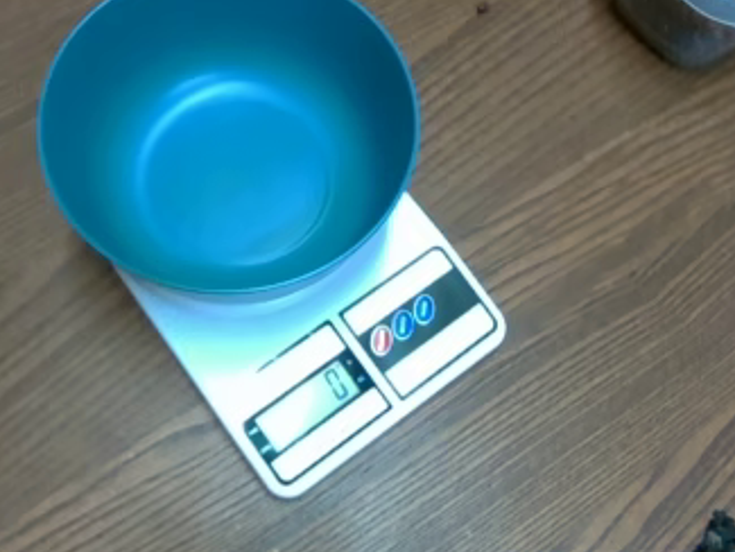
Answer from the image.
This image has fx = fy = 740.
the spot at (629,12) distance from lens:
0.47 meters
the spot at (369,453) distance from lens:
0.38 meters
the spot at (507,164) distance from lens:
0.45 meters
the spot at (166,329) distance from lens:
0.37 meters
